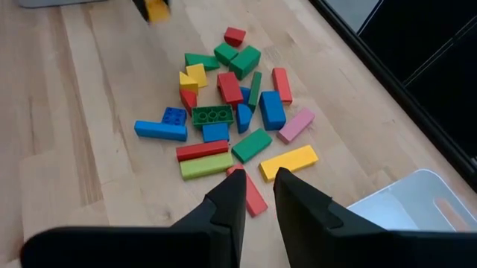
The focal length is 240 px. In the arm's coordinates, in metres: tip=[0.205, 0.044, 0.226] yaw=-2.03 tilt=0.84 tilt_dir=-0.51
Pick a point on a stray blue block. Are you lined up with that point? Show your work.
Stray blue block: at (150, 129)
Where the gripper would land if lowered straight down: (238, 231)
Offset right in the image ~ -0.132 m
Offset up in the image ~ 0.137 m
Image right, in the arm's axes = (cos(yaw), sin(yaw)) = (cos(-2.03), sin(-2.03)) = (-0.443, -0.896)
Image up, in the arm's axes = (-sin(yaw), cos(yaw)) = (0.896, -0.443)
Move = offset right * image right + offset up * image up = -0.132 * (-0.443, -0.896) + 0.137 * (0.896, -0.443) = (0.181, 0.058) m
Goal = tip + move = (0.205, 0.044) + (0.181, 0.058) = (0.386, 0.102) m
Distance to move = sqrt(0.181**2 + 0.058**2) = 0.190 m
Lined up (within 0.02 m)? 0.190 >= 0.02, so no
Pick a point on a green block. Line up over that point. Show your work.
Green block: at (257, 141)
Where the gripper would land if lowered straight down: (238, 231)
Offset right in the image ~ 0.029 m
Offset up in the image ~ 0.133 m
Image right, in the arm's axes = (cos(yaw), sin(yaw)) = (cos(-2.03), sin(-2.03)) = (-0.443, -0.896)
Image up, in the arm's axes = (-sin(yaw), cos(yaw)) = (0.896, -0.443)
Move = offset right * image right + offset up * image up = 0.029 * (-0.443, -0.896) + 0.133 * (0.896, -0.443) = (0.106, -0.085) m
Goal = tip + move = (0.205, 0.044) + (0.106, -0.085) = (0.311, -0.041) m
Distance to move = sqrt(0.106**2 + (-0.085)**2) = 0.136 m
Lined up before moving (within 0.02 m)? 0.136 >= 0.02, so no
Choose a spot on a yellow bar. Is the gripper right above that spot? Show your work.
Yellow bar: at (300, 157)
Where the gripper would land if lowered straight down: (238, 231)
Offset right in the image ~ 0.096 m
Offset up in the image ~ 0.108 m
Image right, in the arm's axes = (cos(yaw), sin(yaw)) = (cos(-2.03), sin(-2.03)) = (-0.443, -0.896)
Image up, in the arm's axes = (-sin(yaw), cos(yaw)) = (0.896, -0.443)
Move = offset right * image right + offset up * image up = 0.096 * (-0.443, -0.896) + 0.108 * (0.896, -0.443) = (0.054, -0.134) m
Goal = tip + move = (0.205, 0.044) + (0.054, -0.134) = (0.259, -0.090) m
Distance to move = sqrt(0.054**2 + (-0.134)**2) = 0.144 m
Lined up (within 0.02 m)? 0.144 >= 0.02, so no
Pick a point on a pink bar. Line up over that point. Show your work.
Pink bar: at (299, 123)
Where the gripper would land if lowered straight down: (238, 231)
Offset right in the image ~ 0.101 m
Offset up in the image ~ 0.169 m
Image right, in the arm's axes = (cos(yaw), sin(yaw)) = (cos(-2.03), sin(-2.03)) = (-0.443, -0.896)
Image up, in the arm's axes = (-sin(yaw), cos(yaw)) = (0.896, -0.443)
Move = offset right * image right + offset up * image up = 0.101 * (-0.443, -0.896) + 0.169 * (0.896, -0.443) = (0.107, -0.165) m
Goal = tip + move = (0.205, 0.044) + (0.107, -0.165) = (0.312, -0.121) m
Distance to move = sqrt(0.107**2 + (-0.165)**2) = 0.197 m
Lined up before moving (within 0.02 m)? 0.197 >= 0.02, so no
